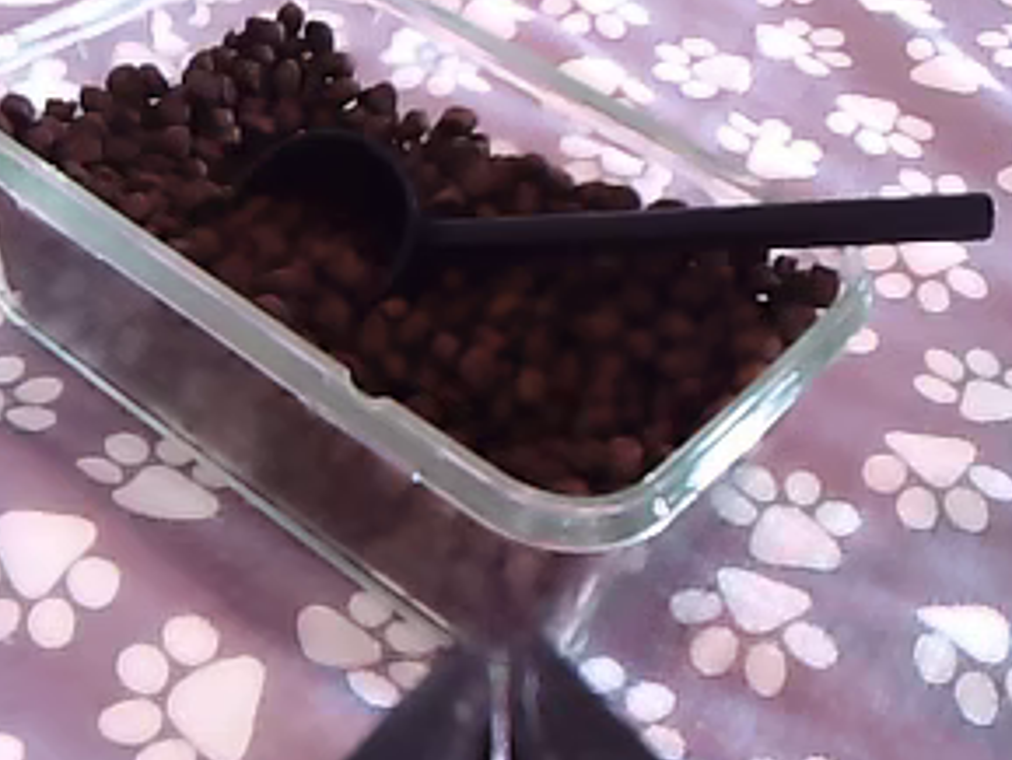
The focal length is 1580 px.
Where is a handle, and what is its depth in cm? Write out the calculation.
Location: (929, 215)
Edges: (429, 242), (992, 215)
Size in pixels = sqrt((992 - 429)**2 + (242 - 215)**2) = 564 px
Actual size ~ 11.7 cm
Distance from the camera = focal length * actual size / size in pixels = 1580 * 11.7 / 564 = 32.8 cm
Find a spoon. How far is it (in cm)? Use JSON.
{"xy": [337, 166], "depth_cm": 35.7}
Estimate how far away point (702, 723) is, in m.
0.316
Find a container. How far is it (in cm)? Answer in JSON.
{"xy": [393, 499], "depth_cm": 30.1}
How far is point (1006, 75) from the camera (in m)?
0.521
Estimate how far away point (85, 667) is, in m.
0.307
